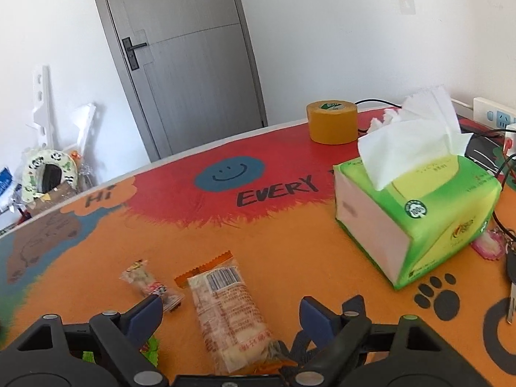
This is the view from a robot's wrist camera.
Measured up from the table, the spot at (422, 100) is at 11.2 centimeters.
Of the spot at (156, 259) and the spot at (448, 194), the spot at (448, 194) is higher.
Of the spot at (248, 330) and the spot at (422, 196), the spot at (422, 196) is higher.
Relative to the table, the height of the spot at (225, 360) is 2.2 centimeters.
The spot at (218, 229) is 0.0 centimeters above the table.
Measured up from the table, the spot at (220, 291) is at 2.4 centimeters.
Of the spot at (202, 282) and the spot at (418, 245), the spot at (418, 245) is higher.
